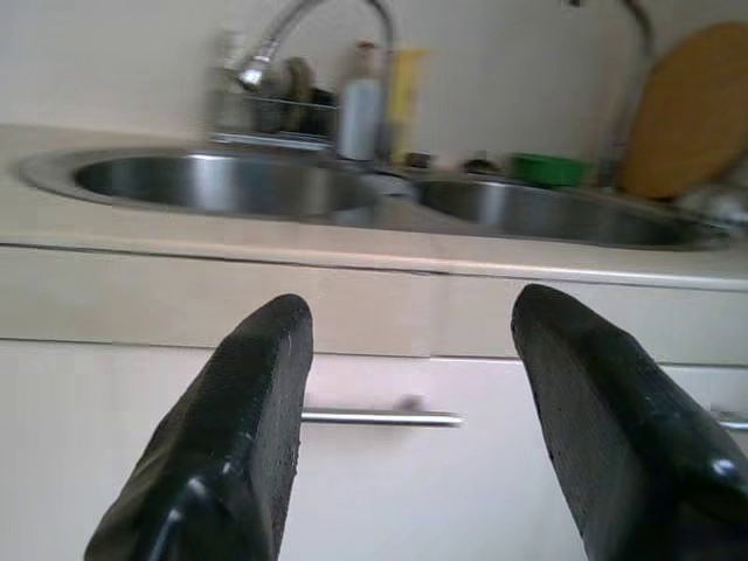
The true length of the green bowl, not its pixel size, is 13.1 centimetres.
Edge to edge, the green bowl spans 5.7 centimetres.
